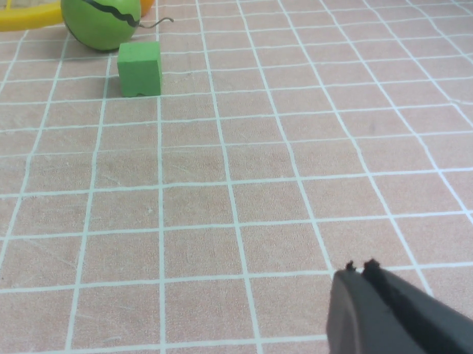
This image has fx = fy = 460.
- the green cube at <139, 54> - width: 1.4 inches
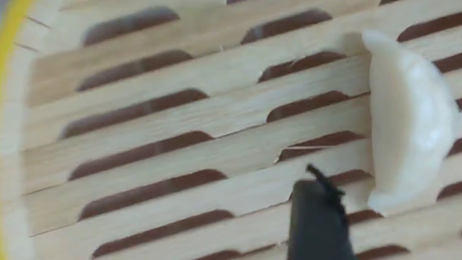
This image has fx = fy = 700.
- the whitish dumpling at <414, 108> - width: 1.0 inches
